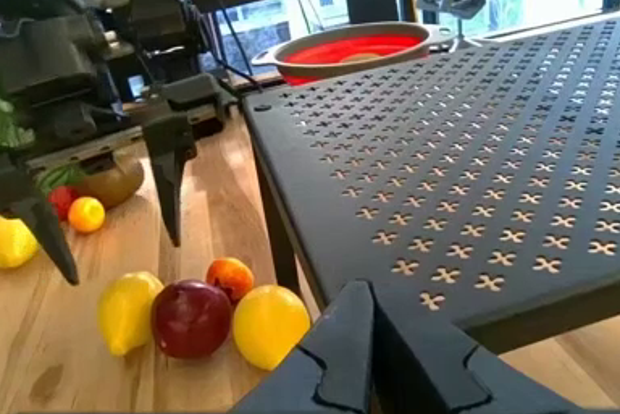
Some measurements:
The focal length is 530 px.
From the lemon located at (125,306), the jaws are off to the right as seen in the photo.
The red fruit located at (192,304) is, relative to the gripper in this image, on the left.
